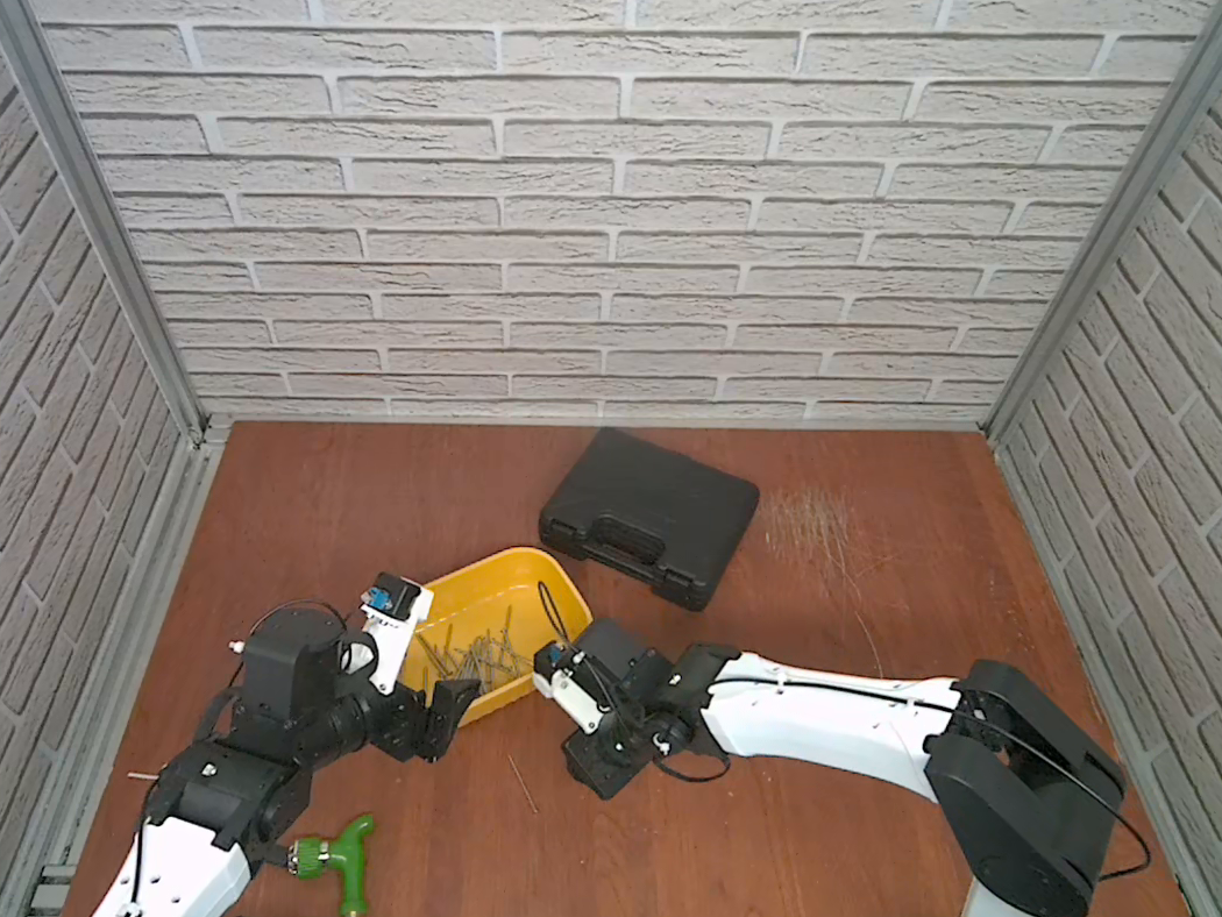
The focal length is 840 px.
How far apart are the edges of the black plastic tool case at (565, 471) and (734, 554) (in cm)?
24.1
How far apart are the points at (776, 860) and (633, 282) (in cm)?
69.9
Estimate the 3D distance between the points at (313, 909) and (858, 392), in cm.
97.1
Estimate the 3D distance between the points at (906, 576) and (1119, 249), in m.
0.458
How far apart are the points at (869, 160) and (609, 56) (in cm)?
32.3
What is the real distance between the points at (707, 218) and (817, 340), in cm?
25.7
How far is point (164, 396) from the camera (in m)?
1.192
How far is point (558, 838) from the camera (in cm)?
86.7
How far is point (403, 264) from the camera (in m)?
1.067
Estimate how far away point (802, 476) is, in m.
1.173
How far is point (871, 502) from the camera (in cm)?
115.1
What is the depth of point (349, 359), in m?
1.180
